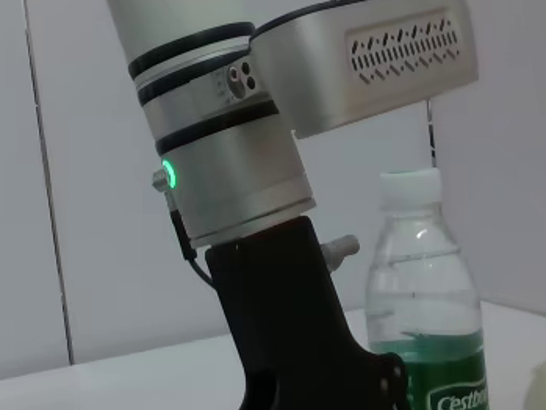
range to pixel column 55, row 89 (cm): 86.3
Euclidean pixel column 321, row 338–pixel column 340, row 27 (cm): 12.8
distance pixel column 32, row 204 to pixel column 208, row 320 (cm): 20.7
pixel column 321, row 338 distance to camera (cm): 39.5
